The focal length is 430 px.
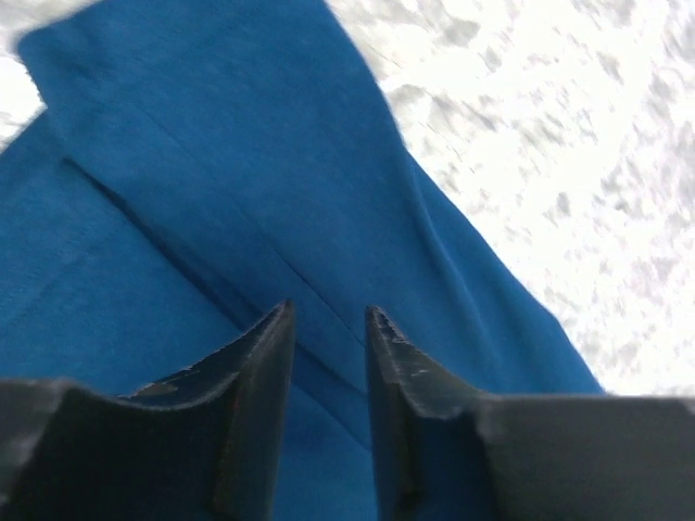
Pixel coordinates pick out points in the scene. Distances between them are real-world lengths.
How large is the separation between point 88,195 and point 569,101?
0.23 m

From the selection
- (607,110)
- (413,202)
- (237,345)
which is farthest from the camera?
(607,110)

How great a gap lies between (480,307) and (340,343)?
74mm

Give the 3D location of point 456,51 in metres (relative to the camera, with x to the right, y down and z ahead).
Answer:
(0.051, -0.098, 0.195)

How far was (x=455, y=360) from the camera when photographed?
205mm

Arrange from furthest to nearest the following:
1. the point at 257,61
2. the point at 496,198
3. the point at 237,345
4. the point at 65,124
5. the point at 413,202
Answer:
the point at 496,198
the point at 413,202
the point at 257,61
the point at 65,124
the point at 237,345

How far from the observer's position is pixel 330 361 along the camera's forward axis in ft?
0.60

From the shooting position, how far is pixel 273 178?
0.17m

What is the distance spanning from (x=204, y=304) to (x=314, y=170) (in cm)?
6.8

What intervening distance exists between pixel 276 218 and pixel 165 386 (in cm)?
10.1

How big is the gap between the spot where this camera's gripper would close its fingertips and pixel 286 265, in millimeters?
33

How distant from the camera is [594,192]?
24.2 cm

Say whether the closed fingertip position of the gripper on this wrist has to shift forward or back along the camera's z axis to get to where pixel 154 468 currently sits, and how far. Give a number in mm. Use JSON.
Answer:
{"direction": "back", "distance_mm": 101}

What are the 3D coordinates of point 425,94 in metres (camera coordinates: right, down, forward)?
(0.036, -0.076, 0.191)

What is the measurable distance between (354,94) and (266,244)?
70 millimetres

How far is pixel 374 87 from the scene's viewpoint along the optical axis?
0.556 feet

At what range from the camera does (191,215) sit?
0.498ft

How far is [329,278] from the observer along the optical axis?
18.0 centimetres

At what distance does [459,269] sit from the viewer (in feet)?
0.66

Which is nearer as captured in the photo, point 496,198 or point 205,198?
point 205,198

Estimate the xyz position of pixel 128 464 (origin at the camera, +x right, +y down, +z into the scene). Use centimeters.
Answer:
(-2.2, 2.0, 4.2)

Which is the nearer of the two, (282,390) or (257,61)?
(282,390)

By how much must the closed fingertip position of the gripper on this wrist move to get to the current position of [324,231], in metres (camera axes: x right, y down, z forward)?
(-0.003, -0.031, 0.028)

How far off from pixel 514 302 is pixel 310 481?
0.423 feet

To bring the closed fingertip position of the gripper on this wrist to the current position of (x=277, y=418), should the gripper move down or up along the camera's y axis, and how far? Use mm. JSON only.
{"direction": "down", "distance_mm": 22}

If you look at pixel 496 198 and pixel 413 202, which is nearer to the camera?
pixel 413 202

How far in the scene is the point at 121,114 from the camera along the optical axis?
0.14m
